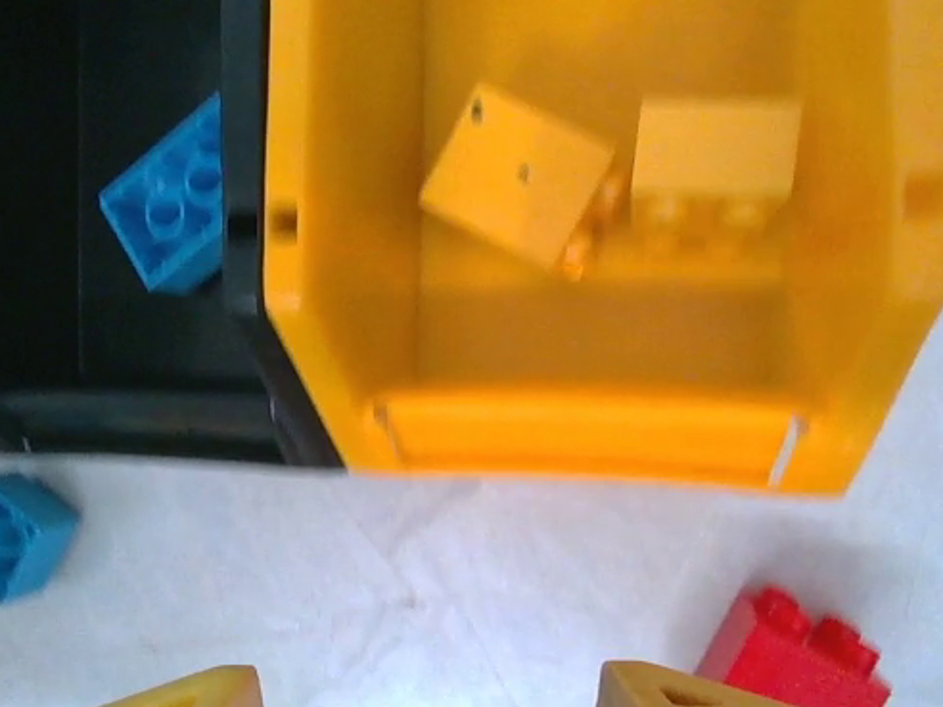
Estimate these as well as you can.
Input: Which direction, right or left, in the camera's frame, would you tell someone to slide the red lego located at (x=765, y=650) so it sits level with the gripper side to side?
Output: left
Input: Is the red lego located at (x=765, y=650) in the direction the gripper goes when it moves right in the camera image?
Output: yes
Input: In top-left-origin pixel coordinates, would checking whether the y of the yellow lego located at (x=528, y=181) exceeds the y of the red lego located at (x=765, y=650) return true?
Output: no
